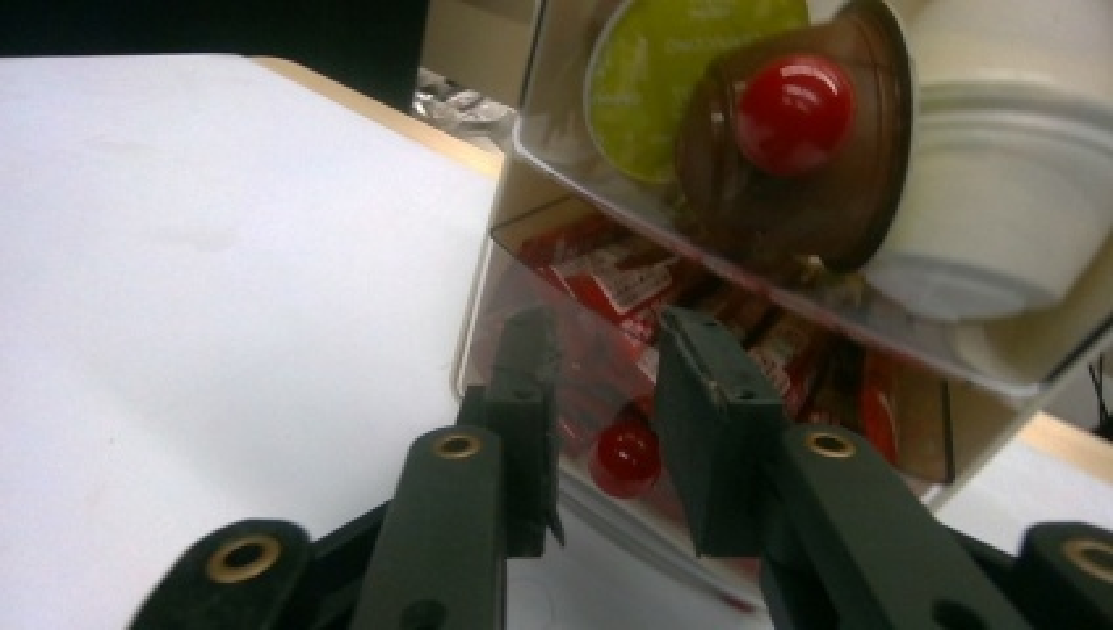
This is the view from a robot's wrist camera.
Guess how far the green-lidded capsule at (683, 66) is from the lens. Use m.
About 0.123 meters.

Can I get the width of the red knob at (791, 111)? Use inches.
Close to 0.7 inches.

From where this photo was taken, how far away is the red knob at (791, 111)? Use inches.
3.4 inches from the camera.

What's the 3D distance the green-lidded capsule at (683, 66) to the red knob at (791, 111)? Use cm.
About 4.3 centimeters apart.

